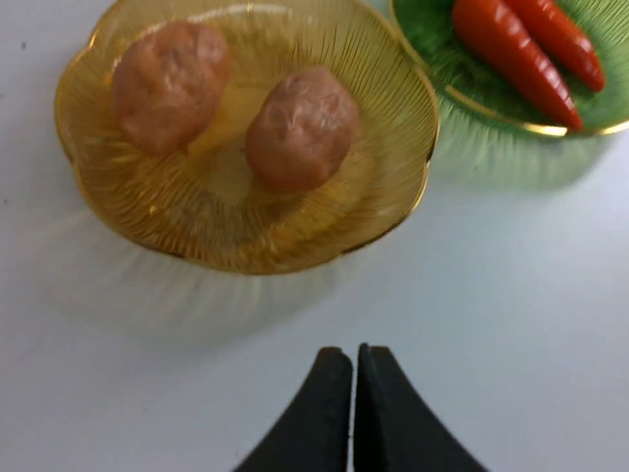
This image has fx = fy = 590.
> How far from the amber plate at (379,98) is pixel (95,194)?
19.5 centimetres
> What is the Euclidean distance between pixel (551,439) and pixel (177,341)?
23.3 centimetres
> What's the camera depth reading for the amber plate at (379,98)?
40.6 centimetres
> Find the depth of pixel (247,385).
34.3 centimetres
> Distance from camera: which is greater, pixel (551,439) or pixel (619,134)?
pixel (619,134)
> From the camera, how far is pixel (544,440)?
35.5 centimetres
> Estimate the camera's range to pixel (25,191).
36.3 centimetres
